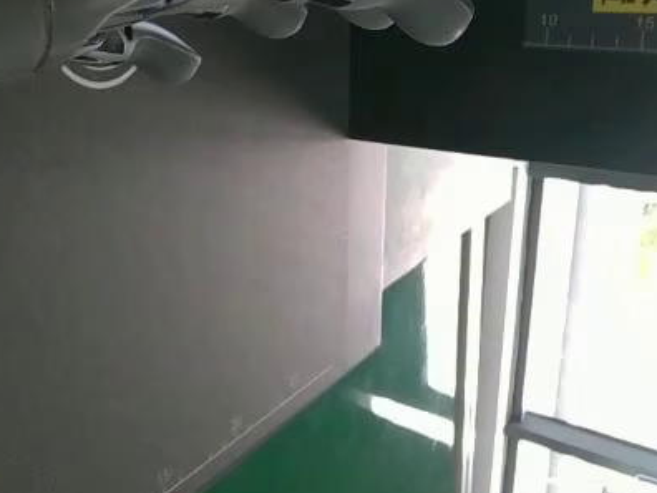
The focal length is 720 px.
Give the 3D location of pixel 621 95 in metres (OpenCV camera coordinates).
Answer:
(0.130, -0.067, 0.322)

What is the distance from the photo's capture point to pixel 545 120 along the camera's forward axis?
0.343 meters

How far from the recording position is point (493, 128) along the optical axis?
357mm

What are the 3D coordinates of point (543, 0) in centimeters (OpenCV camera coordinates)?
(9.7, -11.1, 32.4)

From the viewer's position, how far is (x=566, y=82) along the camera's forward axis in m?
0.331

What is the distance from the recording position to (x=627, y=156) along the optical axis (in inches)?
13.00

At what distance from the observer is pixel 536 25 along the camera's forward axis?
1.080 ft

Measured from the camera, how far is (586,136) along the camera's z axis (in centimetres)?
33.6

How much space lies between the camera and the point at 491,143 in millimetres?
361

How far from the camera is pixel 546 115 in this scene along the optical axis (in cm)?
34.1

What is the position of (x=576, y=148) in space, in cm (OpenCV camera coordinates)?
(11.6, -4.6, 34.1)

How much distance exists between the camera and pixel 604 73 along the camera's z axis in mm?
322
